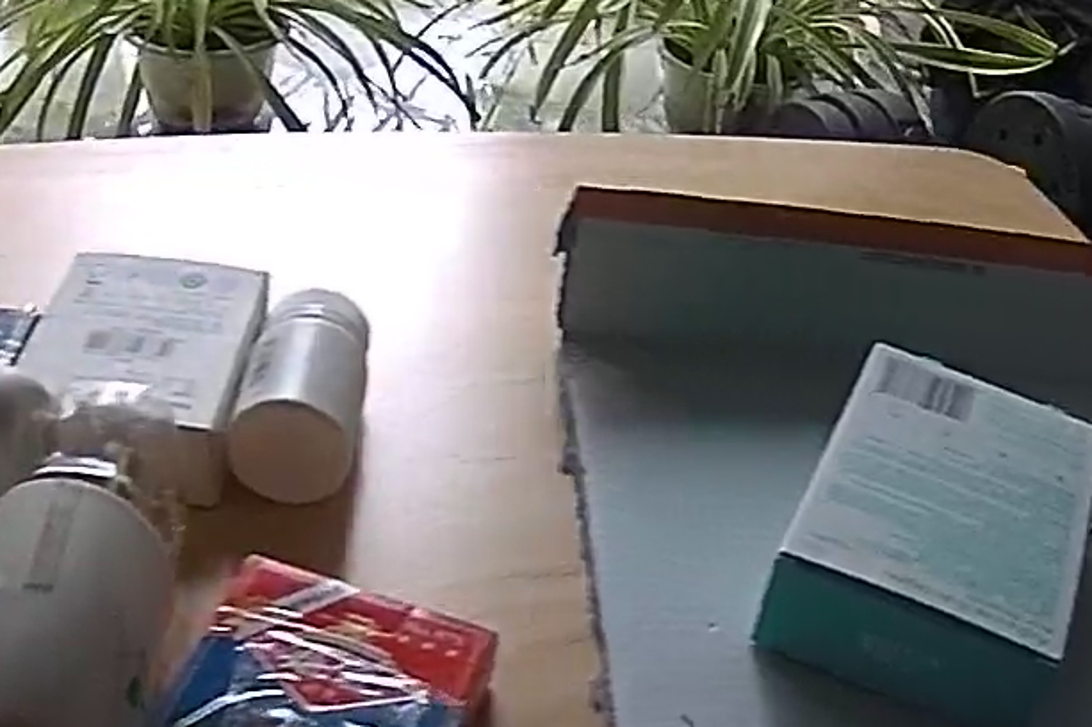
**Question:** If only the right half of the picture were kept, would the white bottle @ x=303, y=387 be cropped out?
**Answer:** Yes

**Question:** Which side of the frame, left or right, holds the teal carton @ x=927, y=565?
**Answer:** Right

